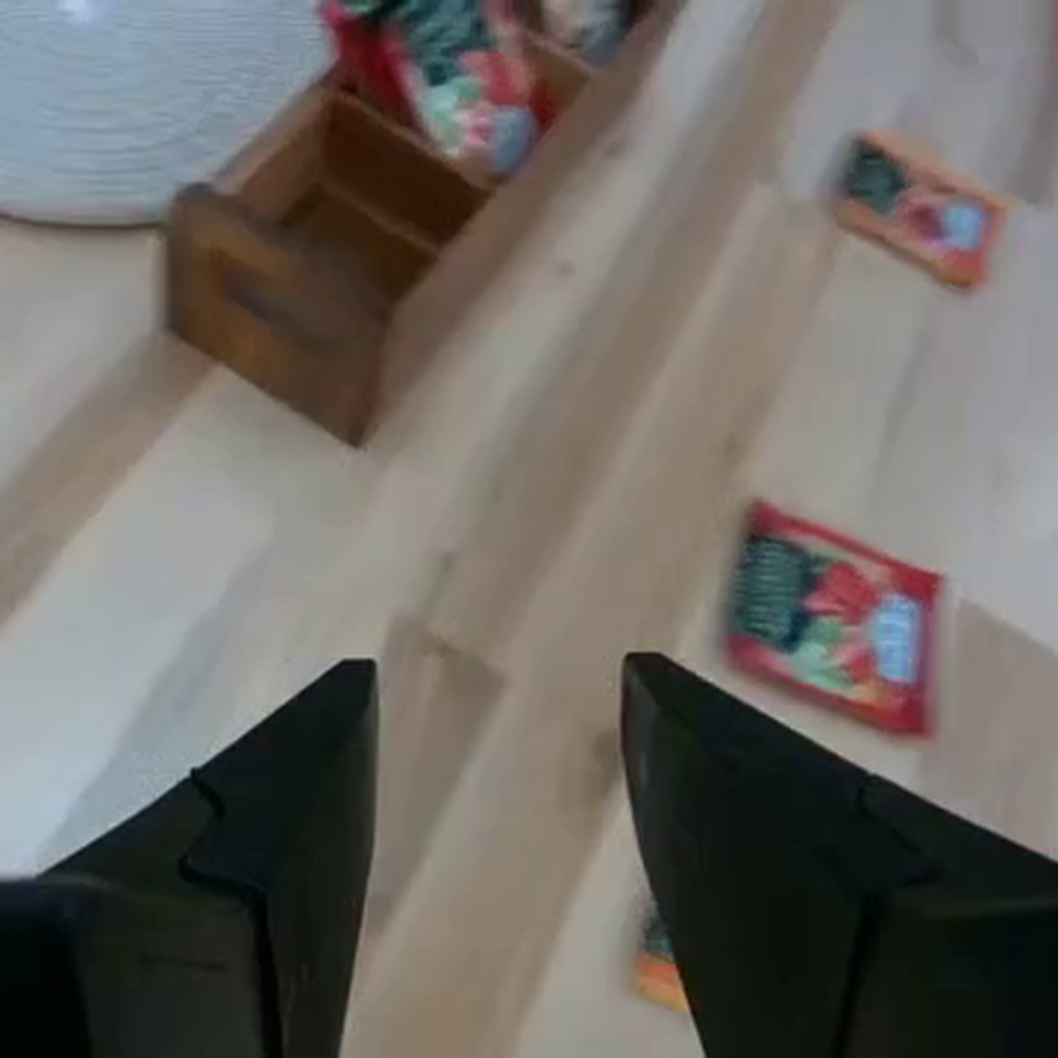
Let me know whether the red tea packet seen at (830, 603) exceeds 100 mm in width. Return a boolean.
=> False
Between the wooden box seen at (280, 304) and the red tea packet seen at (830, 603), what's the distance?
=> Roughly 205 mm in a straight line.
